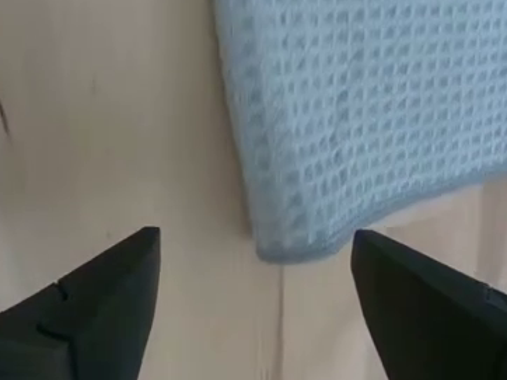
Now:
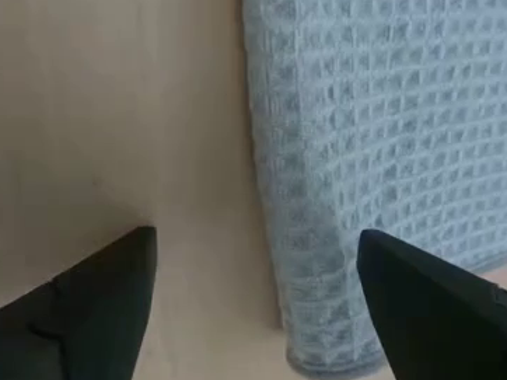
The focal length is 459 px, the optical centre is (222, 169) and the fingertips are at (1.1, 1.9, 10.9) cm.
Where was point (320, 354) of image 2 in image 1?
[280, 240]
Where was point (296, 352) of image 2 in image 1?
[261, 244]
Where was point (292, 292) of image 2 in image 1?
[259, 210]
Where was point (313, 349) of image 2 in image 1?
[274, 237]
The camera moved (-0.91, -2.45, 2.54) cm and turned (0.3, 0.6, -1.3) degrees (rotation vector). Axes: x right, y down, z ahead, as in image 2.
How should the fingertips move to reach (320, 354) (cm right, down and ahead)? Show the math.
In image 1: (280, 240)
Lens distortion: small
Without the rotation = (280, 240) rotated by (-0.3, -0.6, 1.3) degrees = (274, 244)
Parallax in y = 244 - 354 = -110 px
Pixels from centre = 244 - 169 = 75 px
Depth = (focal length * move down - pixels from centre * move ahead) / parallax = (459 * (-2.45) - 75 * 2.54) / (-110) = (-1124.55 - 190.5) / (-110) = -1315.05 / (-110) = 12.0 cm
Right of the camera = (x - centre x) * depth / focal length = (320 - 222) * 12.0 / 459 = 2.6 cm
Down from the camera = (y - centre y) * depth / focal length = (354 - 169) * 12.0 / 459 = 4.8 cm
Offset = (right, down, depth) - fingertips = (2.6, 4.8, 12.0) - (1.1, 1.9, 10.9) = (1.5, 2.9, 1.1) cm
Would closing now pinch that exact spot? no
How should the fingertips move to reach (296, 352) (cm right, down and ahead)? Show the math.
In image 1: (261, 244)
Lens distortion: small
Without the rotation = (261, 244) rotated by (-0.3, -0.6, 1.3) degrees = (254, 247)
Parallax in y = 247 - 352 = -105 px
Pixels from centre = 247 - 169 = 78 px
Depth = (focal length * move down - pixels from centre * move ahead) / parallax = (459 * (-2.45) - 78 * 2.54) / (-105) = (-1124.55 - 198.12) / (-105) = -1322.67 / (-105) = 12.6 cm
Right of the camera = (x - centre x) * depth / focal length = (296 - 222) * 12.6 / 459 = 2.0 cm
Down from the camera = (y - centre y) * depth / focal length = (352 - 169) * 12.6 / 459 = 5.0 cm
Offset = (right, down, depth) - fingertips = (2.0, 5.0, 12.6) - (1.1, 1.9, 10.9) = (0.9, 3.1, 1.7) cm
Would closing now pinch that exact spot? no
